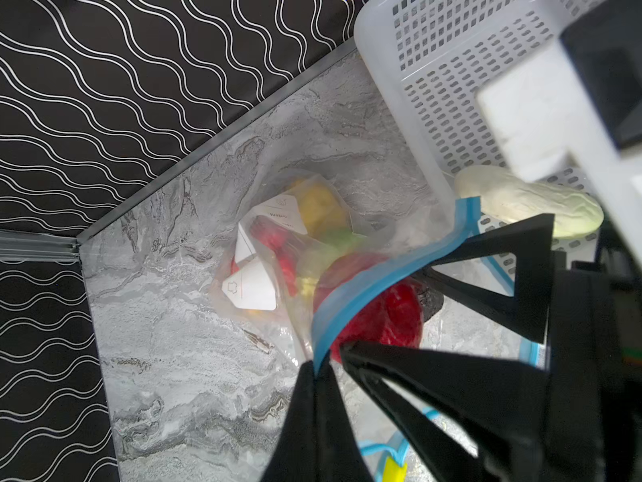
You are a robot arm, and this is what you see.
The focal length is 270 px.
Depth estimate for the white long vegetable at (525, 204), please. Answer in m. Reply in plain English.
I'd estimate 0.260 meters.
How far is it from the white long vegetable at (525, 204) over to point (174, 282), in m? Reply in plain English.
Just about 0.479 meters.
Looking at this photo, what's the depth of point (240, 282), in m? Reply in plain English.
Roughly 0.309 meters.
How far away does point (131, 422) sit from the point where this was shot, in m? Reply in plain English.
It's roughly 0.435 meters from the lens.
Find the depth of point (560, 308). Answer in m. Reply in plain English.
Maybe 0.087 meters.
what is distance between point (225, 132) and point (449, 344)
Answer in m. Reply in plain English.
Somewhere around 0.448 meters.
